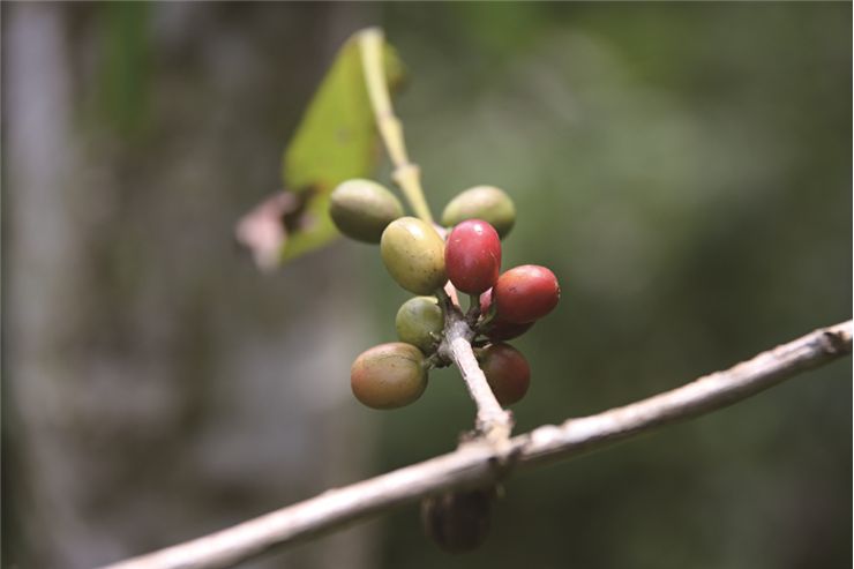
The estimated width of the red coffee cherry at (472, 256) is 1.0 cm.
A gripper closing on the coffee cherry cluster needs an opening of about 3.9 cm.
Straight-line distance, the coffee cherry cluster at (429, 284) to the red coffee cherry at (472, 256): 1.6 cm.
